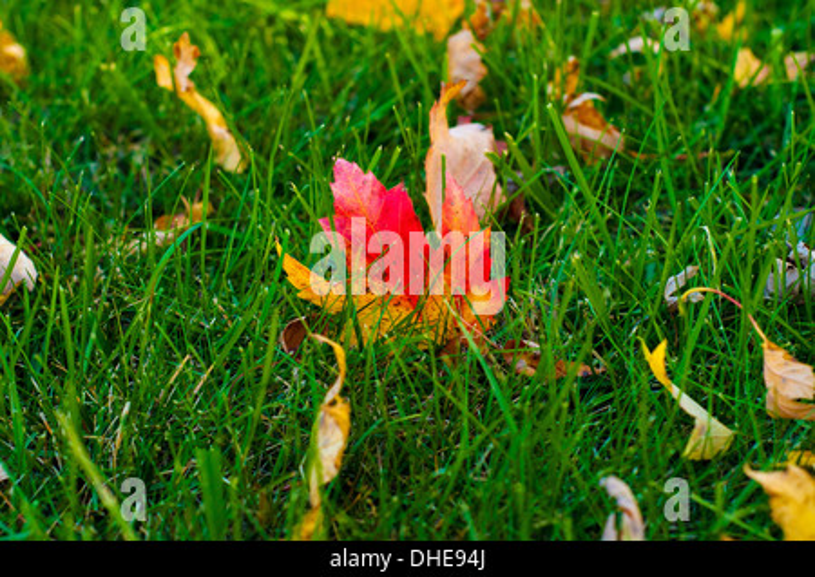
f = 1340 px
- Figure out whether point x=107, y=418 or the withered leaf at x=460, y=160 is nearer the camera.
[a] point x=107, y=418
[b] the withered leaf at x=460, y=160
- [a]
- If I drew a straight line from the withered leaf at x=460, y=160 to the small leaf piece at x=326, y=442, how long would it be?
[a] 9.0 cm
[b] 26.9 cm
[c] 15.6 cm
[d] 46.5 cm
- [c]
- Tell me if the small leaf piece at x=326, y=442 is beyond 90 cm from the camera.
[a] Yes
[b] No
- [b]
